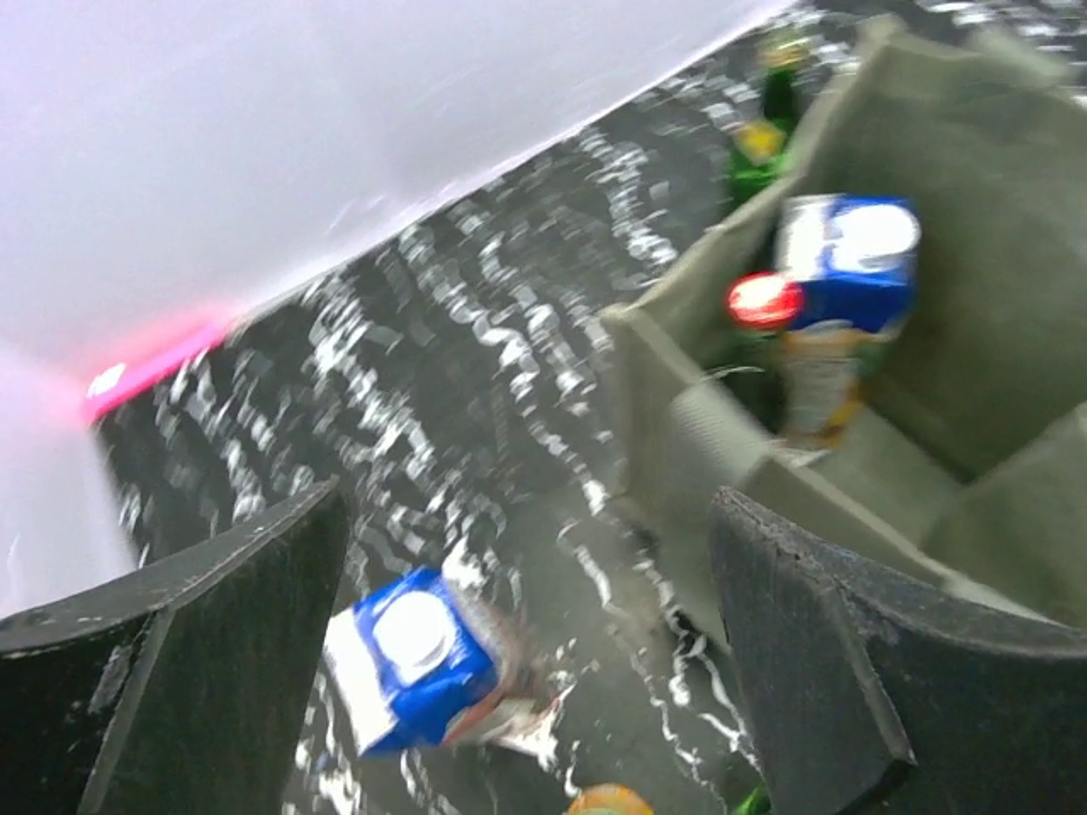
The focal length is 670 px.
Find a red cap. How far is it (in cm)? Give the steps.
Pixel: (765, 301)
Edge pixels: (727, 297), (800, 304)
Apparent size = sqrt((800 - 727)^2 + (304 - 297)^2) = 73 px
Real size ≈ 3.0 cm
Depth = focal length * real size / apparent size = 670 * 3.0 / 73 = 27.5 cm
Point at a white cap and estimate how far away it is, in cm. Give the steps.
Pixel: (416, 627)
Edge pixels: (385, 654), (450, 610)
Apparent size = sqrt((450 - 385)^2 + (654 - 610)^2) = 78 px
Real size ≈ 3.4 cm
Depth = focal length * real size / apparent size = 670 * 3.4 / 78 = 29.2 cm
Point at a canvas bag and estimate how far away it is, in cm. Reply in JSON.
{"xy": [972, 131], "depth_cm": 32.2}
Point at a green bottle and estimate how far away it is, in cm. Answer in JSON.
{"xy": [760, 140], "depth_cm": 53.6}
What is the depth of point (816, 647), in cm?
9.2
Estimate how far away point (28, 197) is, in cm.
52.5
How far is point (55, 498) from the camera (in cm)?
56.7
